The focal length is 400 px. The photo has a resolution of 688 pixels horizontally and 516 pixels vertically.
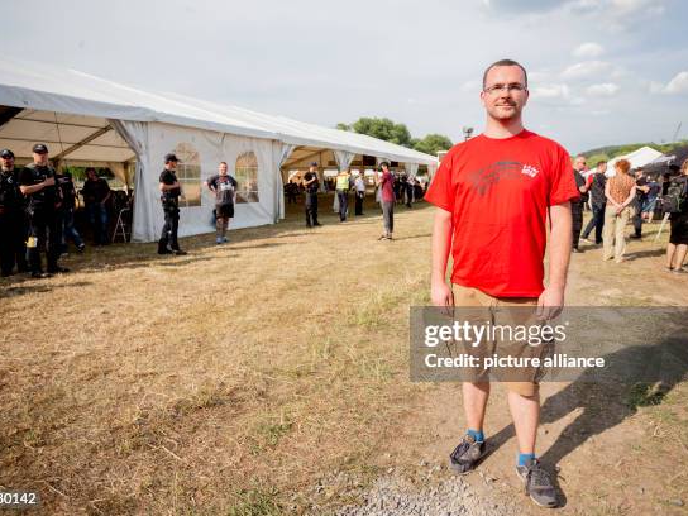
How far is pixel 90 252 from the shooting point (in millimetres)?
8293

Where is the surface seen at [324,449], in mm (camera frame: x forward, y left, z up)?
(2372, 116, -1125)

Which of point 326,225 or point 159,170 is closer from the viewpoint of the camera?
point 159,170

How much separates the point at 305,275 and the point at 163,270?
2397 mm

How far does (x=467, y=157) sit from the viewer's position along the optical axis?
188 cm

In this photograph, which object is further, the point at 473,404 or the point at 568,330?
the point at 568,330

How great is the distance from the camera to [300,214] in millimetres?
16827

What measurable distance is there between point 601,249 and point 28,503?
9802mm

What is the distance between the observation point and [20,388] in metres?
3.02

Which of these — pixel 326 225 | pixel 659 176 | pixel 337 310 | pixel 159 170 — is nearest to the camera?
pixel 337 310

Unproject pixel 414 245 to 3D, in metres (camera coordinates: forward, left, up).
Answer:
(9.18, -1.59, 0.27)

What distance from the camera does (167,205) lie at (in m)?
7.56

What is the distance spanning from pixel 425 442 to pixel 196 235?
937 centimetres

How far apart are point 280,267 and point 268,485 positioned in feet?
16.6

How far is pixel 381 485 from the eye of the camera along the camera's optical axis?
2113 mm

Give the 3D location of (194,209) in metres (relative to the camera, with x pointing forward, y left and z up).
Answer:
(10.78, 4.02, 1.30)

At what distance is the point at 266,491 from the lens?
2055 mm

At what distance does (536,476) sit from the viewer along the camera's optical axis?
1999mm

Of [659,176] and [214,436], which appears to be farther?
[659,176]

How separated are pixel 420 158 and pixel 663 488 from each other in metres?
26.5

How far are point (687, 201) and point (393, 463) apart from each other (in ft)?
21.1

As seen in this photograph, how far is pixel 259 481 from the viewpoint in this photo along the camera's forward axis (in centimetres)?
213

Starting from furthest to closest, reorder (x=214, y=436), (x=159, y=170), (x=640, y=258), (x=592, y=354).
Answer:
(x=159, y=170) > (x=640, y=258) > (x=592, y=354) > (x=214, y=436)
